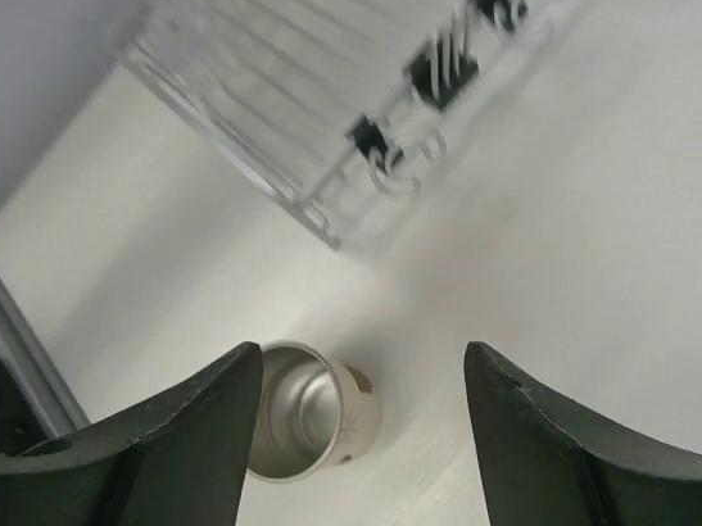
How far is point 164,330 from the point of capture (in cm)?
44.0

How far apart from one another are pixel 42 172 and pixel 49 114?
8.0 centimetres

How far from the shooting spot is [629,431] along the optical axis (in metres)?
0.082

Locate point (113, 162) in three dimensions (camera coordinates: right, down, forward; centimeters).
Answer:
(-24.3, -10.3, 52.9)

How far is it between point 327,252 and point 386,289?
60mm

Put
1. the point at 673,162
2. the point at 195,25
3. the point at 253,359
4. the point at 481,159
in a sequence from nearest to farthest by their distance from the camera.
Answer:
1. the point at 253,359
2. the point at 673,162
3. the point at 481,159
4. the point at 195,25

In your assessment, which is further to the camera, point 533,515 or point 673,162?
point 673,162

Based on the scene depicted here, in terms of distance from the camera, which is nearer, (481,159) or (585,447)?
(585,447)

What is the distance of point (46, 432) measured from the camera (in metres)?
0.446

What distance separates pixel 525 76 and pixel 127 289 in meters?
0.387

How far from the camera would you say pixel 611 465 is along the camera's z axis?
6.2 centimetres

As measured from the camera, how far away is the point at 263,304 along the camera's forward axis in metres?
0.408

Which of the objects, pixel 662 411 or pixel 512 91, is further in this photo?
pixel 512 91

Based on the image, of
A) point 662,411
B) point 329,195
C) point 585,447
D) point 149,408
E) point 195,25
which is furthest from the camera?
point 195,25

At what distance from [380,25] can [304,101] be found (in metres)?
0.093

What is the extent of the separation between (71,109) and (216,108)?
0.238 metres

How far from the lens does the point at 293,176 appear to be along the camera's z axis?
429 mm

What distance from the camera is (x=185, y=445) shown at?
8.7cm

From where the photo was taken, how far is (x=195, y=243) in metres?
0.455

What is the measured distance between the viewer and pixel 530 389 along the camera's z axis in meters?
0.103

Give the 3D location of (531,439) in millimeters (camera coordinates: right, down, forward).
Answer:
(32, 31, 87)

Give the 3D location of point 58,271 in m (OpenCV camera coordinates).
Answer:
(-0.293, 0.009, 0.515)

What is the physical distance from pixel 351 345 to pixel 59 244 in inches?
13.62
